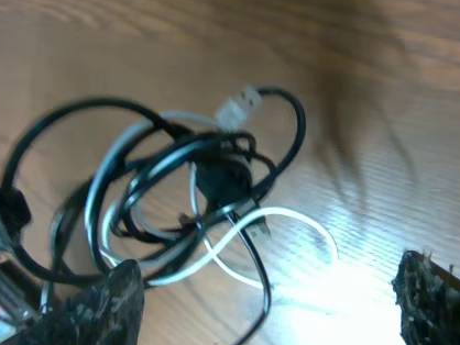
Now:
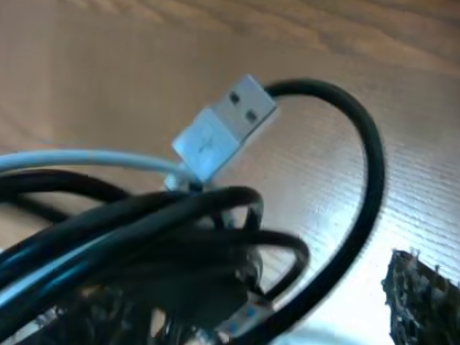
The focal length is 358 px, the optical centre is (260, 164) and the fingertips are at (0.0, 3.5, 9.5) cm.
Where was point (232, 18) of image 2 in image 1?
[202, 32]
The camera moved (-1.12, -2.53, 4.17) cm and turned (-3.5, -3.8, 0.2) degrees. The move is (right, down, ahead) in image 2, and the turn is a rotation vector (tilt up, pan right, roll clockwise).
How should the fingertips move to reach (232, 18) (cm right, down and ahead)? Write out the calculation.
In image 1: (202, 32)
Lens distortion: small, but the parallax is too slight for a reliable depth
Depth by eye: about 29.3 cm
Right of the camera = (x - centre x) * depth / focal length = (232 - 260) * 29.3 / 358 = -2.3 cm
Down from the camera = (y - centre y) * depth / focal length = (18 - 164) * 29.3 / 358 = -11.9 cm
Offset = (right, down, depth) - fingertips = (-2.3, -11.9, 29.3) - (0.0, 3.5, 9.5) = (-2.3, -15.4, 19.8) cm
Is that point where the fingertips would close? no
